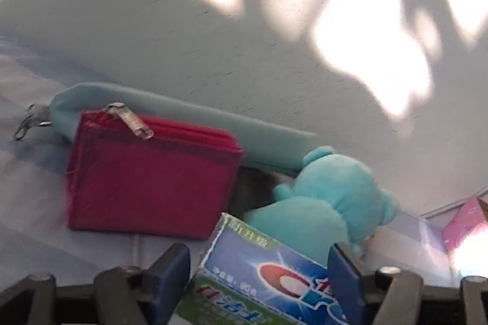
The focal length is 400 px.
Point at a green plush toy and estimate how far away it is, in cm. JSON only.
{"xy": [334, 204], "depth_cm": 27.1}
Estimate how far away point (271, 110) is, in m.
0.424
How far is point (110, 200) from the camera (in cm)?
21.6
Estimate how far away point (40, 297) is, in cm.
7.8
